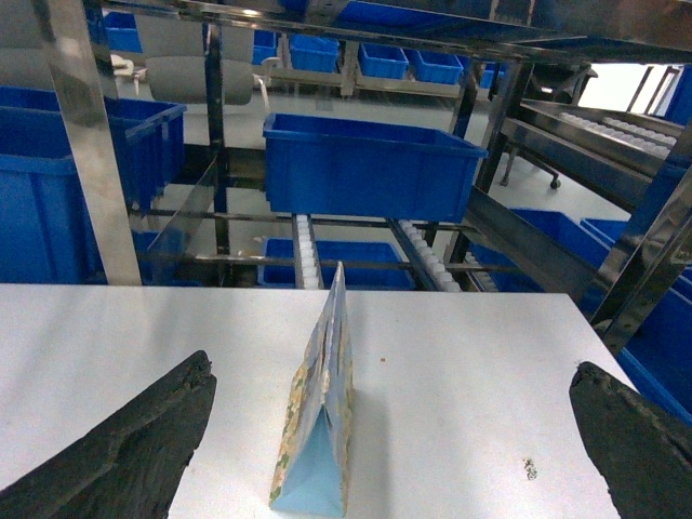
from the fingertips, is the flower gift bag seen at (x=319, y=415) under 30 centimeters away
Return a boolean. true
